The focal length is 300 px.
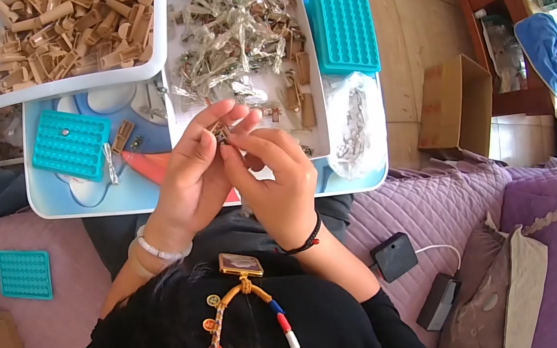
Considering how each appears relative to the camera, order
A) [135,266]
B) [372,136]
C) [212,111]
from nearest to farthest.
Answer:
[212,111]
[135,266]
[372,136]

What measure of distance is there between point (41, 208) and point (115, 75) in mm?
264

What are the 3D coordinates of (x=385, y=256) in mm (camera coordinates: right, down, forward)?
(209, 154, 541)

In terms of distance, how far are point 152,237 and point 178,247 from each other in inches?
1.15

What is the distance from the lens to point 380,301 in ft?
1.15

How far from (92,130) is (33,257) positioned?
0.29 m

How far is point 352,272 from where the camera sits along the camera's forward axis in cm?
33.3

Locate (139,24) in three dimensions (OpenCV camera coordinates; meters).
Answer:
(-0.165, -0.188, 0.315)

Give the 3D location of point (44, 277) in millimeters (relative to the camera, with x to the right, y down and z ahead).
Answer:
(-429, 197, 417)

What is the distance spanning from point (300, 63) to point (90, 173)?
1.152 ft

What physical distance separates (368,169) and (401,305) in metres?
0.36

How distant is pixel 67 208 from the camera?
378 millimetres

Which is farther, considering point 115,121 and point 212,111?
point 115,121

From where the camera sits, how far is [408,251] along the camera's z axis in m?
0.54

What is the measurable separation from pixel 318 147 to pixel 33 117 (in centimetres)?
45.2

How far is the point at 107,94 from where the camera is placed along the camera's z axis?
15.19 inches

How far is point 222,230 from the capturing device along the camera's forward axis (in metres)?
0.41

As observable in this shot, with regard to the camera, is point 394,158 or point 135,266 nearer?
point 135,266

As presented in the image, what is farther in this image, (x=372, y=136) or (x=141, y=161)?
(x=372, y=136)

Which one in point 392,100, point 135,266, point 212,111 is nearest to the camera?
point 212,111

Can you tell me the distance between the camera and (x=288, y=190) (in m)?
0.24

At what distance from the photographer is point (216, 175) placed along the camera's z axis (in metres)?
0.28

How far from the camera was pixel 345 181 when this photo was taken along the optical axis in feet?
1.49
